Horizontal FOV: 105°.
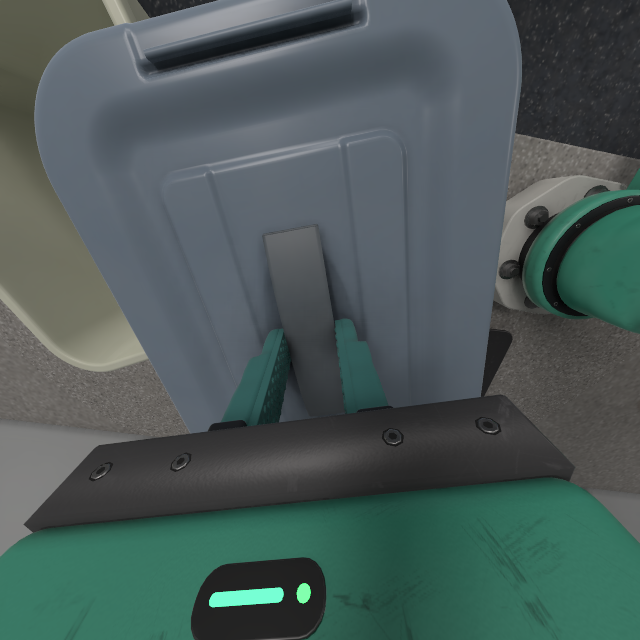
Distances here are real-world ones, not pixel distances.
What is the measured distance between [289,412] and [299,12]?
7.99 inches

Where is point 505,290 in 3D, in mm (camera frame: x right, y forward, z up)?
(253, 333, 40)

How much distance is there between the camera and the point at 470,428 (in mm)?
54

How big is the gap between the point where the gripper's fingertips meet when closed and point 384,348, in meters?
0.046

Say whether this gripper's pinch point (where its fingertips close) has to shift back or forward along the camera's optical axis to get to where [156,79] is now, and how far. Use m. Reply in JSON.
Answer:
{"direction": "back", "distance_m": 0.053}

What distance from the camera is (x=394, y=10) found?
0.090 m

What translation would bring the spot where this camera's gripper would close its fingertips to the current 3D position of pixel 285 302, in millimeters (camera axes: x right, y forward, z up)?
(-14, -17, 21)

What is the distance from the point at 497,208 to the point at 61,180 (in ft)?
0.678

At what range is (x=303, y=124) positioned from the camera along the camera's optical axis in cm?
11.0

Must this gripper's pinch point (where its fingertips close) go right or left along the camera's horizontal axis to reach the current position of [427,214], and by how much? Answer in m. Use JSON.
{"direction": "right", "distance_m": 0.059}

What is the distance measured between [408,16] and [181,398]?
0.738 ft

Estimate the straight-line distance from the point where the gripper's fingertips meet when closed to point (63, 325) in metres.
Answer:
0.253

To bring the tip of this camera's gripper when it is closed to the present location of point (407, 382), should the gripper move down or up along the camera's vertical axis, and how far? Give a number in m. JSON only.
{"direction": "down", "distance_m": 0.031}

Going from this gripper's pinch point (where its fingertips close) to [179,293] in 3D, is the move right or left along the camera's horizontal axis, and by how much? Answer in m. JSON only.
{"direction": "left", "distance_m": 0.077}

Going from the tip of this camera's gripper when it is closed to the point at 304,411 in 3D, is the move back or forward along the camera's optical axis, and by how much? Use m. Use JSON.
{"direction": "forward", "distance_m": 0.028}

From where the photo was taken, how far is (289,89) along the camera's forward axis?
0.103 meters

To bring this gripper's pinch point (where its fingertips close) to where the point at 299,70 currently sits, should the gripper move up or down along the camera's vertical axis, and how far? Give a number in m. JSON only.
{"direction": "up", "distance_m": 0.112}

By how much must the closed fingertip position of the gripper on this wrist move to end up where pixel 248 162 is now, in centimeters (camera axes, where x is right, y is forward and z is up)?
(-2.9, -3.7, 8.5)

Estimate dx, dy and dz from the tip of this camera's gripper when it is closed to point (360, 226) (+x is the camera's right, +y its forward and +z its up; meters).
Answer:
(0.025, -0.027, 0.059)

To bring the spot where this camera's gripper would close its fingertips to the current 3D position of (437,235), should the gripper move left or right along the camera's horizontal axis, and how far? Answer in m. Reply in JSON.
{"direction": "right", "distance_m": 0.066}
